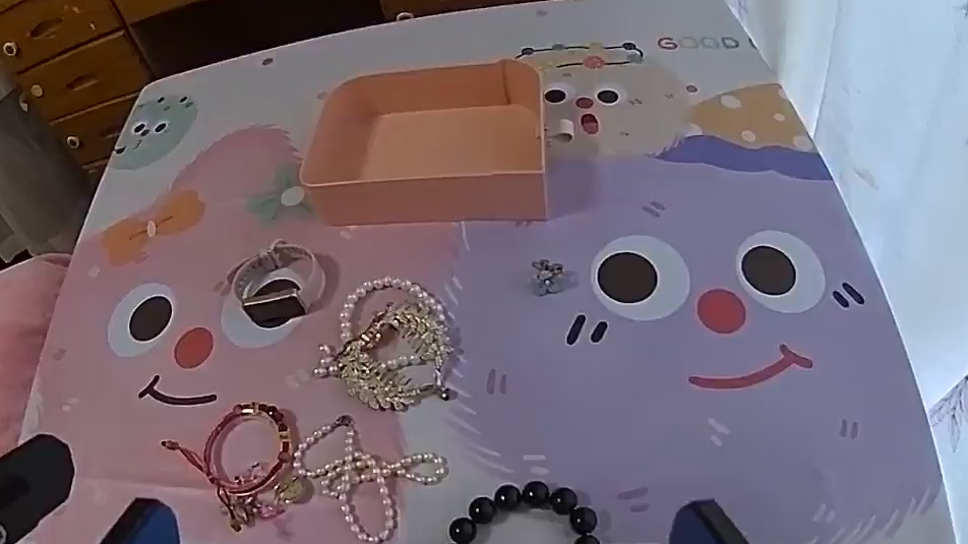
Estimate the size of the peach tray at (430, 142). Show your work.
Real size ≈ 18.4 cm
Edges: (309, 146), (543, 139)
Size in the image = √((543 - 309)² + (146 - 139)²) = 234 px
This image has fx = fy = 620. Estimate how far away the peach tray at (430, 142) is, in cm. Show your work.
Depth = focal length × real size / size in the image = 620 × 18.4 / 234 = 48.8 cm
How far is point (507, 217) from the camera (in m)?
0.44
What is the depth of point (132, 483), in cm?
39.2
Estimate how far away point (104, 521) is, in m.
0.38
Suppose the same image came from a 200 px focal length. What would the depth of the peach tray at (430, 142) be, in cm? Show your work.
Depth = focal length × real size / size in the image = 200 × 18.4 / 234 = 15.7 cm
